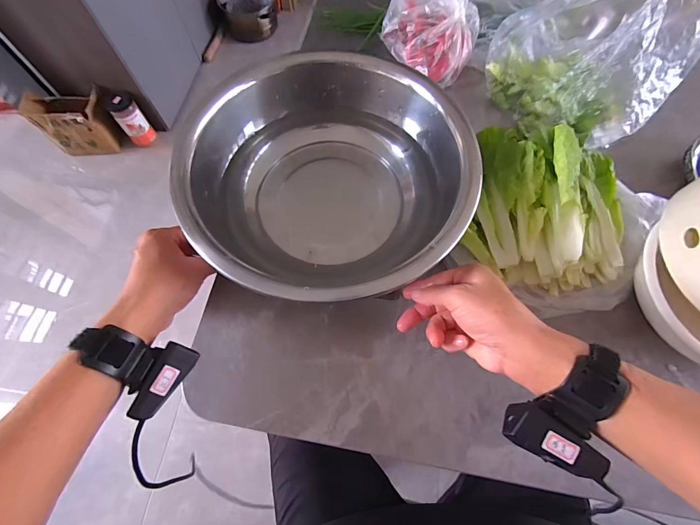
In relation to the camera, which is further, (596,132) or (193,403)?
(596,132)

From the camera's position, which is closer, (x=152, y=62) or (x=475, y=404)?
(x=475, y=404)

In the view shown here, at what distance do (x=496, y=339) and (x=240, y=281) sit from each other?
229 mm

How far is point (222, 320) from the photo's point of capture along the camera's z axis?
0.400m

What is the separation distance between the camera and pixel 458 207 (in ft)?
1.136

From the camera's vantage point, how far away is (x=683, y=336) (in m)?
0.332

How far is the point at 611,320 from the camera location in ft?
1.315

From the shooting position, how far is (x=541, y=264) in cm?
38.2

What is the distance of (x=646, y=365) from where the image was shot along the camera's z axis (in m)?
0.387

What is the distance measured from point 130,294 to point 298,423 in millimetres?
210

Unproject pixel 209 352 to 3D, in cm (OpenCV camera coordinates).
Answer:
(-15.9, 10.1, 38.3)

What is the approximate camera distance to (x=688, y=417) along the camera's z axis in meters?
0.233

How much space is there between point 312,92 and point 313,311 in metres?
0.290

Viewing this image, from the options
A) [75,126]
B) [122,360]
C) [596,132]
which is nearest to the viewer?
[122,360]

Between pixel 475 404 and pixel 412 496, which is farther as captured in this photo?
pixel 412 496

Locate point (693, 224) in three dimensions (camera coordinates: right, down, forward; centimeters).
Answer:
(33.4, -3.7, 33.1)

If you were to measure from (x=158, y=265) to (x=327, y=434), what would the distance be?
241 mm

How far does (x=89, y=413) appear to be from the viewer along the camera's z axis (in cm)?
27.6

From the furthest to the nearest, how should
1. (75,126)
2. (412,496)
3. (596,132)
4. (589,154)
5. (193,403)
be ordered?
(75,126), (412,496), (596,132), (589,154), (193,403)

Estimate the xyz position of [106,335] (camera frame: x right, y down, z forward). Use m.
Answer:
(-0.204, 0.061, 0.284)

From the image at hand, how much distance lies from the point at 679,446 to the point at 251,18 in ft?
6.265

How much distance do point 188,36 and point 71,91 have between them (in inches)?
20.43

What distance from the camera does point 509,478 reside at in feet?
1.113
